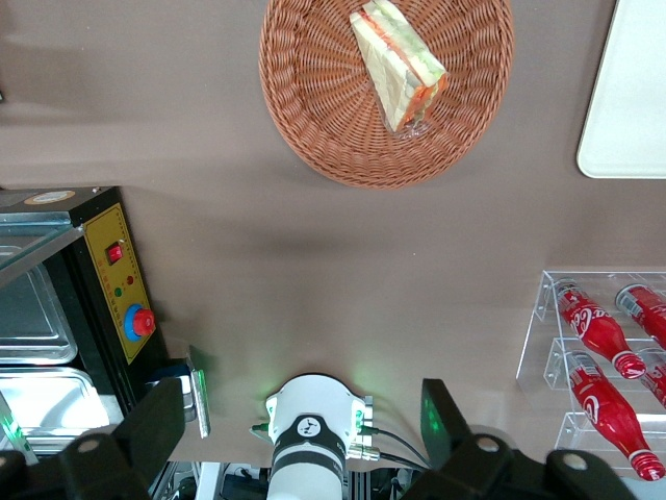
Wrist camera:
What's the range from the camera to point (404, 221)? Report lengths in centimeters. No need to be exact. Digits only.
61
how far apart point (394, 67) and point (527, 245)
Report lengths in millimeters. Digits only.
352
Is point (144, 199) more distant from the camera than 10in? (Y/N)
Y.
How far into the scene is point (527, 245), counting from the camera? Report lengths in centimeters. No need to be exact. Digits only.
61
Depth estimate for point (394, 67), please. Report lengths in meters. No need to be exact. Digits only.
0.42
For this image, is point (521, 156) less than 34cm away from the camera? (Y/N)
N.
